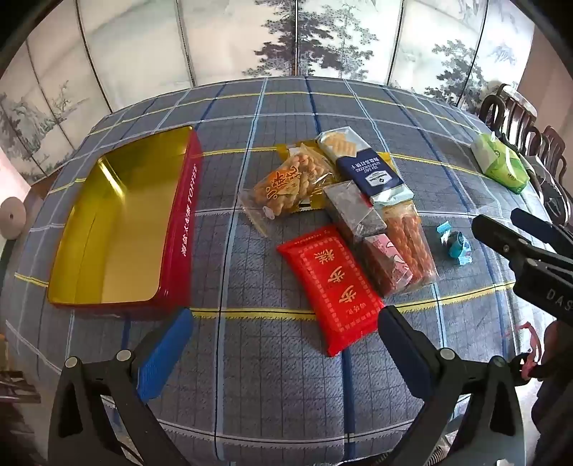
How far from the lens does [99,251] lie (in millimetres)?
207

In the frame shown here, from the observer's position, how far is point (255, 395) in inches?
5.52

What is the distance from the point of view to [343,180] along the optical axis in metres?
0.22

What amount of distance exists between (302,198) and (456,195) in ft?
0.78

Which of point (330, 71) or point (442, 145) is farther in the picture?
point (330, 71)

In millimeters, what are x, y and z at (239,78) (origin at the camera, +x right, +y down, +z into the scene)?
(-216, -764, 797)

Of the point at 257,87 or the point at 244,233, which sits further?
the point at 257,87

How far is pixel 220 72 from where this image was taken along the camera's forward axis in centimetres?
75.7

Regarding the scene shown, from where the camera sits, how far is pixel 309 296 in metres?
0.17

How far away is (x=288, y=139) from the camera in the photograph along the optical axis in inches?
11.63

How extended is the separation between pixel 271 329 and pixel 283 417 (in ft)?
0.24

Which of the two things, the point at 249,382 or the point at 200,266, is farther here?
the point at 200,266

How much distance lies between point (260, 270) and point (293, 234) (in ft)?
0.16

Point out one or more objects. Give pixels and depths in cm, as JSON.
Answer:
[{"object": "grey bar", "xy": [355, 212], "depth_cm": 19.4}, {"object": "navy cracker pack", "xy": [362, 163], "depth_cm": 21.5}, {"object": "twisted-snack bag", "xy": [290, 179], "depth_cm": 20.9}, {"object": "orange stick pack", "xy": [408, 240], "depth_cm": 18.9}, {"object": "empty red toffee tin", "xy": [118, 222], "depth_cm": 22.8}, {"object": "red pack", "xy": [331, 287], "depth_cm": 17.5}]

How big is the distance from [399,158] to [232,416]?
366 millimetres

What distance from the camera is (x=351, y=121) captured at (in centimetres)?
32.8

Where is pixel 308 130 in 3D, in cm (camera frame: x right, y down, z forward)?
(3.5, -17.5, 30.8)

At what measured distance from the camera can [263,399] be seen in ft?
0.45
